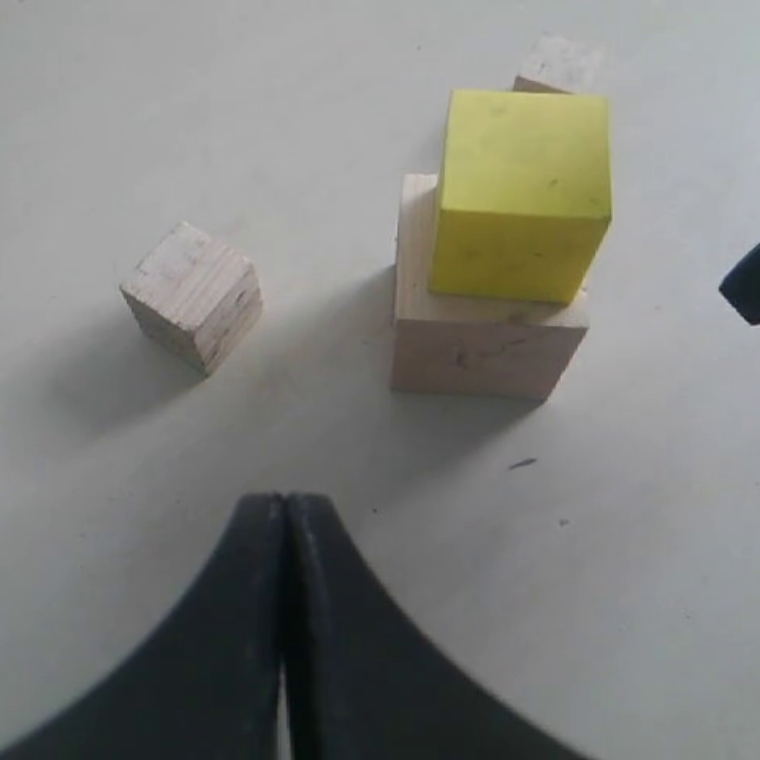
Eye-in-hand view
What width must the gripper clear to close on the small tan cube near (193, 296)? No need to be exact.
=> 7 cm
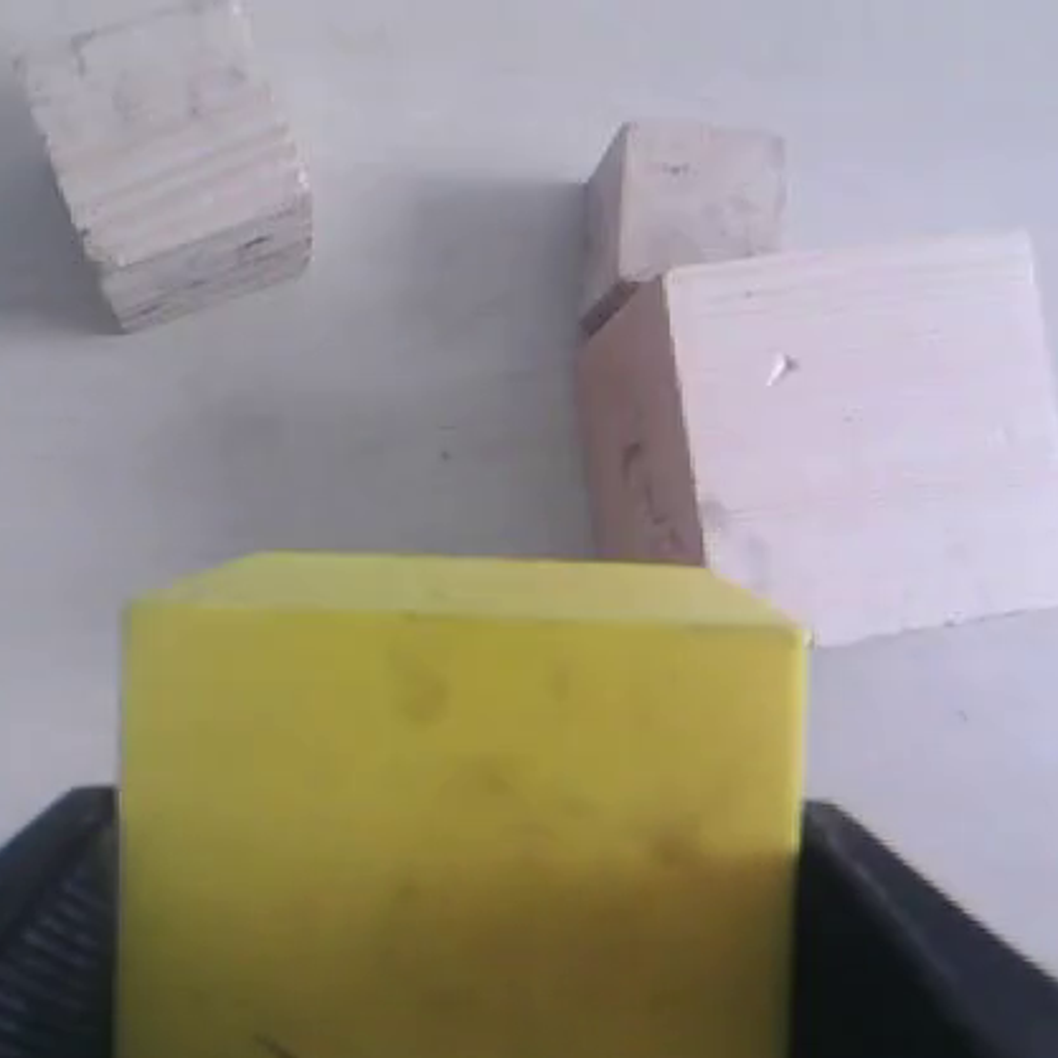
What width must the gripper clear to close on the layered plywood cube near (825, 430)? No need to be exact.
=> 10 cm
